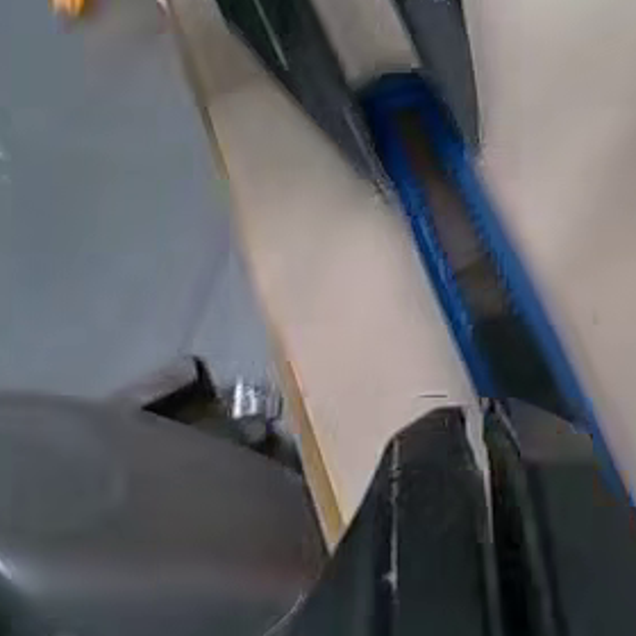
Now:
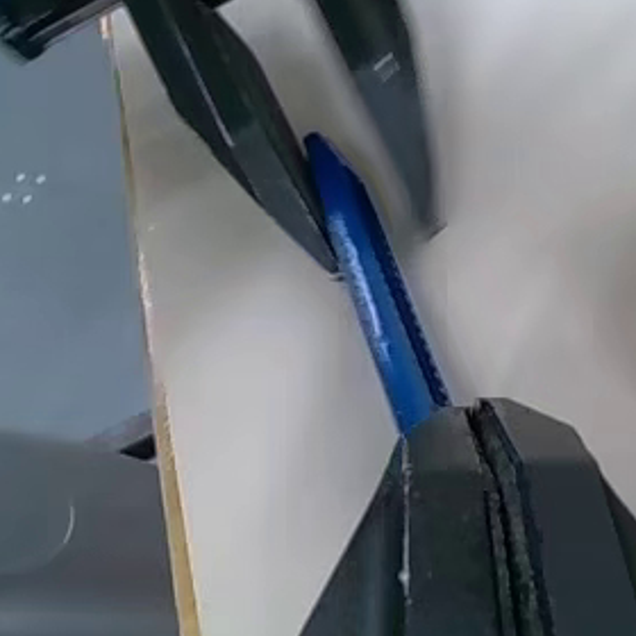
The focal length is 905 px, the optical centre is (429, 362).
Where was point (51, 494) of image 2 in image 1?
[91, 454]
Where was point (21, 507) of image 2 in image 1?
[64, 468]
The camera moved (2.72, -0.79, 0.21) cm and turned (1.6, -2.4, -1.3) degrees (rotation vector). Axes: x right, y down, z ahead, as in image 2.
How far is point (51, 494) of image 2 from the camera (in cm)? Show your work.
In image 1: (91, 454)
Lens distortion: small
Without the rotation = (91, 454) rotated by (-1.6, 2.4, 1.3) degrees = (130, 471)
Parallax in x = 130 - 51 = 79 px
Pixels from centre = 130 - 429 = -299 px
Depth = (focal length * move right - pixels from centre * move ahead) / parallax = (905 * 2.72 - (-299) * 0.21) / 79 = (2461.6 - (-62.79)) / 79 = 2524.39 / 79 = 32.0 cm
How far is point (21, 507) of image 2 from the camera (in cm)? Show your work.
In image 1: (64, 468)
Lens distortion: small
Without the rotation = (64, 468) rotated by (-1.6, 2.4, 1.3) degrees = (104, 484)
Parallax in x = 104 - 21 = 83 px
Pixels from centre = 104 - 429 = -325 px
Depth = (focal length * move right - pixels from centre * move ahead) / parallax = (905 * 2.72 - (-325) * 0.21) / 83 = (2461.6 - (-68.25)) / 83 = 2529.85 / 83 = 30.5 cm
